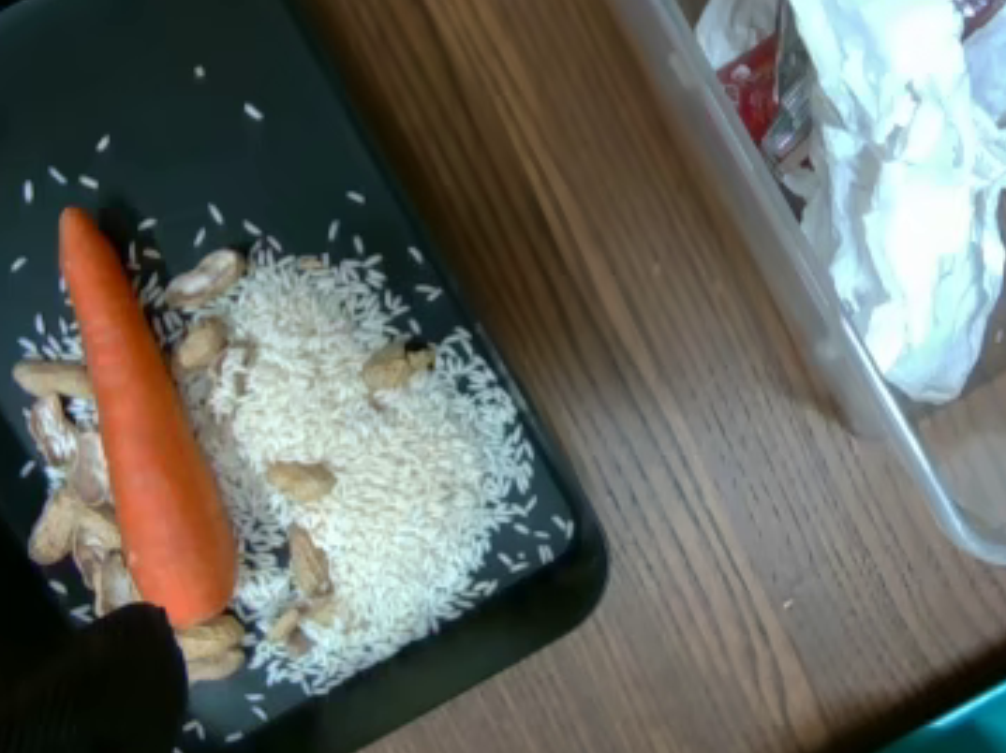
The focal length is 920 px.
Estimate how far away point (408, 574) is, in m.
0.307
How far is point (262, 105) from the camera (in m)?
0.298
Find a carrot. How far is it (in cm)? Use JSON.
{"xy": [161, 484], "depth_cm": 27.9}
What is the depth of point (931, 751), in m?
0.326
